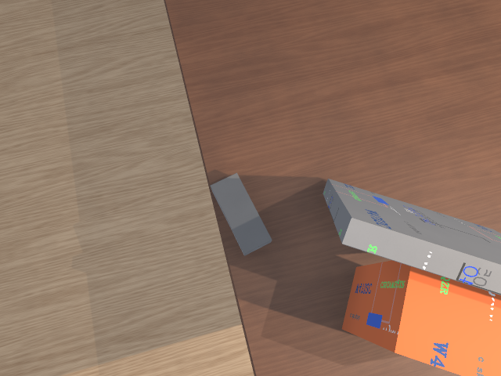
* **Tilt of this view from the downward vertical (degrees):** 16 degrees
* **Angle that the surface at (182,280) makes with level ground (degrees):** 0 degrees
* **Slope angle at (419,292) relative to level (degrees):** 0 degrees
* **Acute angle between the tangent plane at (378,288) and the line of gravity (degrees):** 0 degrees
